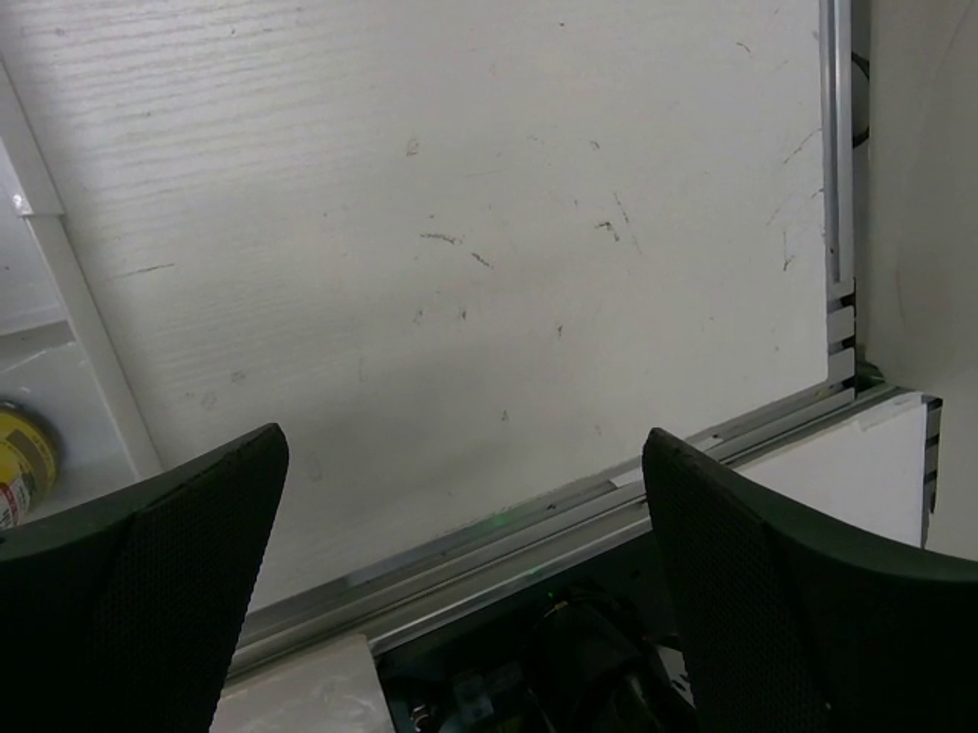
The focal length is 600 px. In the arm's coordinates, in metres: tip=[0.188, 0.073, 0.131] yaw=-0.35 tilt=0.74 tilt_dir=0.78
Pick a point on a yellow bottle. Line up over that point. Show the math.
Yellow bottle: pixel (16, 458)
Spot straight below the gripper: (373, 351)
Gap right in the image ≈ -0.122 m
Gap up in the image ≈ -0.019 m
Image right, in the arm's axes = (cos(yaw), sin(yaw)) = (cos(-0.35), sin(-0.35)) = (0.939, -0.343)
Image up, in the arm's axes = (-sin(yaw), cos(yaw)) = (0.343, 0.939)
Move = gap right · image right + gap up · image up = -0.122 · (0.939, -0.343) + (-0.019) · (0.343, 0.939) = (-0.121, 0.024) m
Target = tip + move = (0.188, 0.073) + (-0.121, 0.024) = (0.067, 0.097) m
Length of the move = √((-0.121)² + 0.024²) = 0.123 m
Lined up to begin with (within 0.02 m)? 0.123 ≥ 0.02, so no
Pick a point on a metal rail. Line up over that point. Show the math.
Metal rail: pixel (581, 512)
Spot straight below the gripper: (373, 351)
Gap right in the image ≈ 0.115 m
Gap up in the image ≈ -0.102 m
Image right, in the arm's axes = (cos(yaw), sin(yaw)) = (cos(-0.35), sin(-0.35)) = (0.939, -0.343)
Image up, in the arm's axes = (-sin(yaw), cos(yaw)) = (0.343, 0.939)
Move = gap right · image right + gap up · image up = 0.115 · (0.939, -0.343) + (-0.102) · (0.343, 0.939) = (0.073, -0.135) m
Target = tip + move = (0.188, 0.073) + (0.073, -0.135) = (0.261, -0.062) m
Length of the move = √(0.073² + (-0.135)²) = 0.153 m
Lined up to begin with (within 0.02 m)? 0.153 ≥ 0.02, so no
